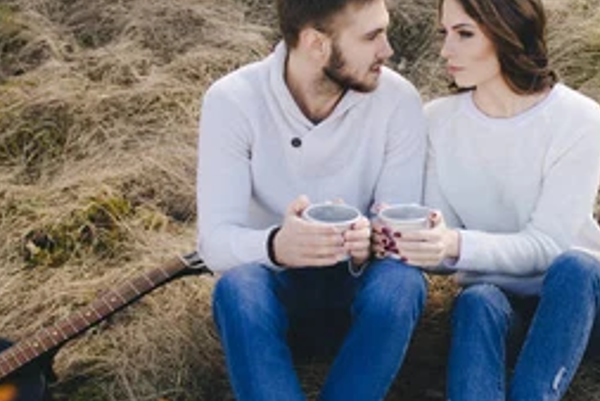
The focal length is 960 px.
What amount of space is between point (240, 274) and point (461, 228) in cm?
68

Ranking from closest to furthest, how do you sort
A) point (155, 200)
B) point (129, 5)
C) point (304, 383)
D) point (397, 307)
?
point (397, 307)
point (304, 383)
point (155, 200)
point (129, 5)

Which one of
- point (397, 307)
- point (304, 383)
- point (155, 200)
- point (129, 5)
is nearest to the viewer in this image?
point (397, 307)

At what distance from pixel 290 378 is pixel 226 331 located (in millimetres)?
209

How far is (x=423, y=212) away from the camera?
2500 millimetres

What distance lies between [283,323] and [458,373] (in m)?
0.48

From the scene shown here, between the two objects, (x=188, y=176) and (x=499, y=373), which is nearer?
(x=499, y=373)

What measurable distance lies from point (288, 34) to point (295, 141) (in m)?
0.30

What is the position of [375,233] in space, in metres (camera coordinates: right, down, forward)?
(0.20, 0.09, 2.53)

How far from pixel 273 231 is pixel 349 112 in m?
0.43

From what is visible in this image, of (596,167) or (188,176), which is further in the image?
(188,176)

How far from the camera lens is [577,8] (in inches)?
180

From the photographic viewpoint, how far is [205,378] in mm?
3014

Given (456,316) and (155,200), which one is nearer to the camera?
(456,316)

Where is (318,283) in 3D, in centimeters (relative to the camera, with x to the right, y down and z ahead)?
(6, 24, 275)

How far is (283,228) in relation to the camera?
2.52 meters

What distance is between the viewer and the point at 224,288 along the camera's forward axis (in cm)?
254

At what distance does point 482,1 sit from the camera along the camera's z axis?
2622 mm

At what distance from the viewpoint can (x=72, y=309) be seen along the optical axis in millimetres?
3348

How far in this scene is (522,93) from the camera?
8.95 ft

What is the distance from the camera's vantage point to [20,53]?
15.8ft

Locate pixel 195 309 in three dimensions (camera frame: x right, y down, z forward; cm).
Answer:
(-35, 37, 327)

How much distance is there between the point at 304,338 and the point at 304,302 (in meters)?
0.18
